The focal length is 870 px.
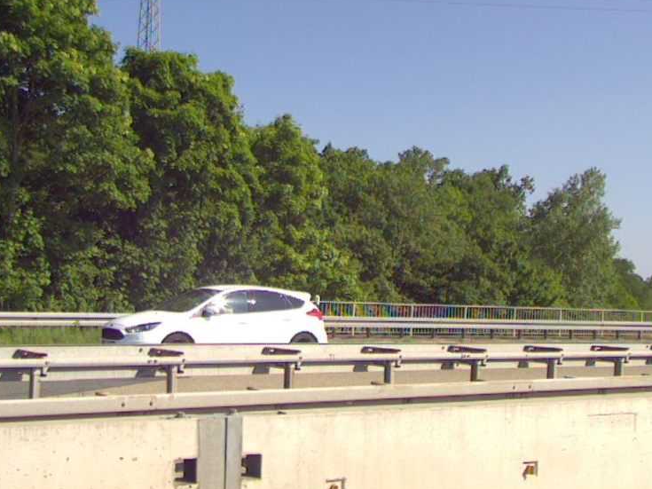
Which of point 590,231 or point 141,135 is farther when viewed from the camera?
point 590,231

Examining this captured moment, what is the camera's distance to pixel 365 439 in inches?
193

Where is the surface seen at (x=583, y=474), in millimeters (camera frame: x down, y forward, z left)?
(1461, 5936, -1672)

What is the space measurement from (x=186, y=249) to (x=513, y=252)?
2968cm

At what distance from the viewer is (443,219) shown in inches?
2136

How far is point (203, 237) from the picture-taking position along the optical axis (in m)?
27.7

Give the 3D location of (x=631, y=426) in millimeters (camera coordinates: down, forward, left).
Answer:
(1197, 6192, -2048)

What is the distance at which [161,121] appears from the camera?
84.1 ft

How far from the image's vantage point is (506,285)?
5186 cm

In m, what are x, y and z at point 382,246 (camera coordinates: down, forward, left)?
(0.13, 46.76, -2.86)

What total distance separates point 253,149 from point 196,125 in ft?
17.7

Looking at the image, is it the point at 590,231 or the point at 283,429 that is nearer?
the point at 283,429

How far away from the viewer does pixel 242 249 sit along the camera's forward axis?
27.6m

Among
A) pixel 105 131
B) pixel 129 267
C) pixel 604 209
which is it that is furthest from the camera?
pixel 604 209

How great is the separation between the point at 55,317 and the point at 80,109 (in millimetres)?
5186

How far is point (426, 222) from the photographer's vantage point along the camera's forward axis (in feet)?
171

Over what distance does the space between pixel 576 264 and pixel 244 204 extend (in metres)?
44.0

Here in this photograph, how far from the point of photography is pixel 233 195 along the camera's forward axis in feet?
94.2

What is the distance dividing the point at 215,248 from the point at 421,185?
1144 inches

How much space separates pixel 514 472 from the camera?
555 cm

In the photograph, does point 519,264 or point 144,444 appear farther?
point 519,264

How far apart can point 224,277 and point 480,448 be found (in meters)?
22.3

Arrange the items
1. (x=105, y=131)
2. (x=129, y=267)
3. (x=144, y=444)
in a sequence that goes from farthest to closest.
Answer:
(x=129, y=267) > (x=105, y=131) > (x=144, y=444)
